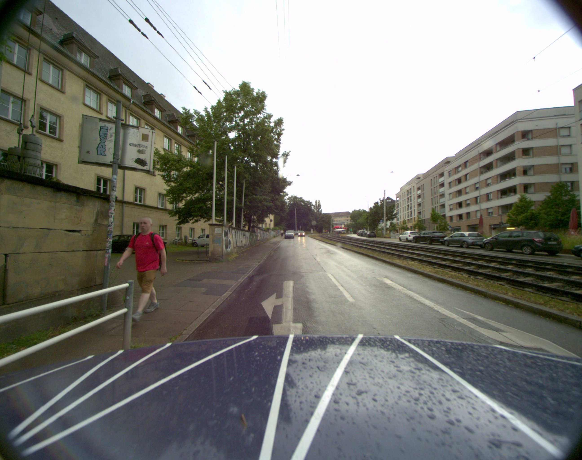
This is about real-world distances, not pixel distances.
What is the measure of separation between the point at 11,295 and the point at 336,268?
833 centimetres

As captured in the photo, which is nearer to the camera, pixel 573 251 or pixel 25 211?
pixel 25 211

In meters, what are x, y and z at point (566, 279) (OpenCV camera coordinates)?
(9.33, 1.58, 6.94)

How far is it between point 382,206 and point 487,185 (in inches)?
752

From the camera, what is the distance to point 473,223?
4371 cm

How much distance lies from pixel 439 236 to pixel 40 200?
28.1 metres

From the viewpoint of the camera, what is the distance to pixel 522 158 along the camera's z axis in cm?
3307

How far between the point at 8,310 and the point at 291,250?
50.1 ft

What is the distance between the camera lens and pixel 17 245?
2613mm

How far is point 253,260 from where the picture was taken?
11323 mm

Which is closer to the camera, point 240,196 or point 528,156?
point 240,196

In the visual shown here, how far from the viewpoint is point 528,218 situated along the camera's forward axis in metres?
23.8

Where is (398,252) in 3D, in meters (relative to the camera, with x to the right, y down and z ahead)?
(7.58, 1.45, 14.59)

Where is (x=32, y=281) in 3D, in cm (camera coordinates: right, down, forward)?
(-350, 66, 275)

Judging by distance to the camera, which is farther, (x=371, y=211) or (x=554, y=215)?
(x=371, y=211)

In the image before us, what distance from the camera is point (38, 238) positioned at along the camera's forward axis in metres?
2.83

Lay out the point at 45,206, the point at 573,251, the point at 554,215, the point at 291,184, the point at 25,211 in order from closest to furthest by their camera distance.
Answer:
the point at 25,211
the point at 45,206
the point at 573,251
the point at 291,184
the point at 554,215

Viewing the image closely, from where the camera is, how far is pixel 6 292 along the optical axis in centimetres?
250

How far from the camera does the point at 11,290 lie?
2552 mm

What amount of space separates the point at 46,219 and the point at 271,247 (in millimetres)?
15708

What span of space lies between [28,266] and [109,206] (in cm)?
134

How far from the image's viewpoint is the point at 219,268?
9.04 metres

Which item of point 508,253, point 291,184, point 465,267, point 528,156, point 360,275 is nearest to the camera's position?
point 360,275
